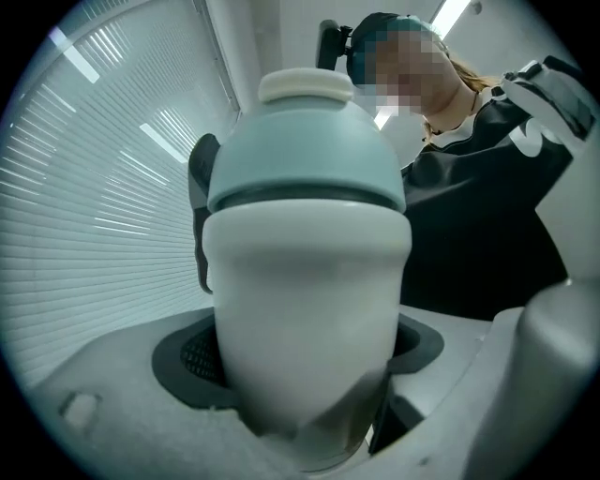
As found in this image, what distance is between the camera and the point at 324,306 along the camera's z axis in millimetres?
61

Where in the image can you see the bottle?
(305, 282)

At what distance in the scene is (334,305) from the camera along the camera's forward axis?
6.1 centimetres

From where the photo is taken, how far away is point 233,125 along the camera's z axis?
932mm

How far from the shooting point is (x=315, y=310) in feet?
0.200
